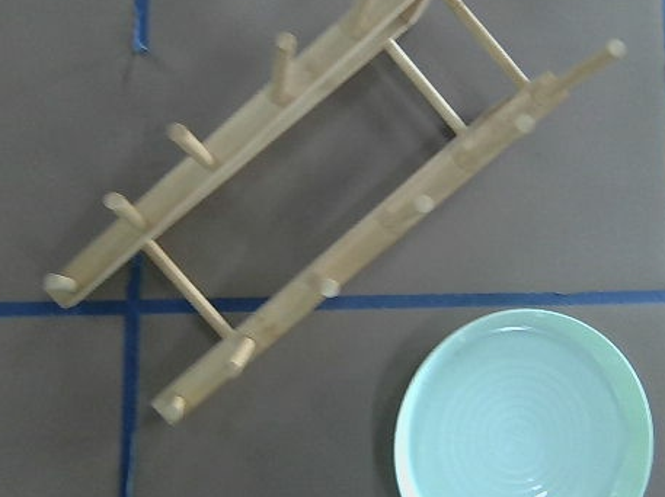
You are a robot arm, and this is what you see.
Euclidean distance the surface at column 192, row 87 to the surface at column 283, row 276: 14.5 cm
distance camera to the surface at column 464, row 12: 46.4 cm
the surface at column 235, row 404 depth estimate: 45.7 cm
